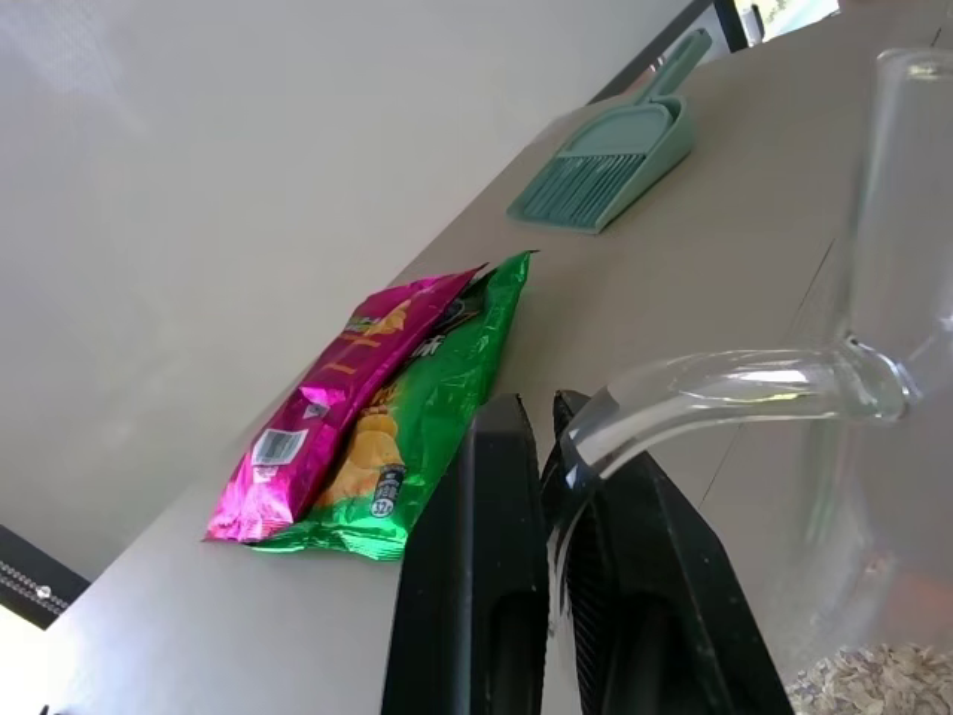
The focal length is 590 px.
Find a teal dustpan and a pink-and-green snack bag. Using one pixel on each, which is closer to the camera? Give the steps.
Teal dustpan: at (611, 163), depth ≈ 42.9 cm
Pink-and-green snack bag: at (279, 475), depth ≈ 30.3 cm
Compare the depths: 30.3 < 42.9
Closer to the camera: pink-and-green snack bag
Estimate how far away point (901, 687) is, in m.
0.130
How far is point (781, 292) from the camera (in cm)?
24.7
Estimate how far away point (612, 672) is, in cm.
6.3
